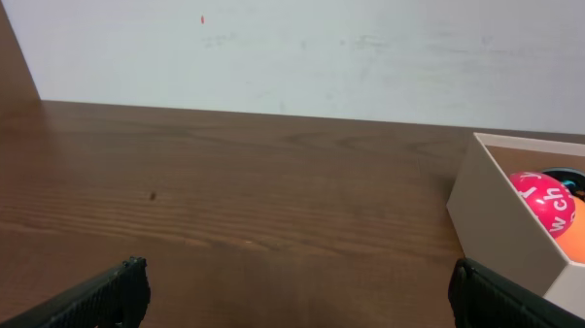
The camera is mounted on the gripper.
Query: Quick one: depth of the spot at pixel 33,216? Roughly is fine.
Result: around 34 cm
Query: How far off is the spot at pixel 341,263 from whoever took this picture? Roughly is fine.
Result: around 31 cm
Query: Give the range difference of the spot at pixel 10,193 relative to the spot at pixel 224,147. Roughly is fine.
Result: around -12 cm
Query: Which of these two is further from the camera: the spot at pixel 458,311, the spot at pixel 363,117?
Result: the spot at pixel 363,117
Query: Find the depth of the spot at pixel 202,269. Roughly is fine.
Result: around 30 cm
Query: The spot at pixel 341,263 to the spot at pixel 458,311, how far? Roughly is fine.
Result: around 22 cm
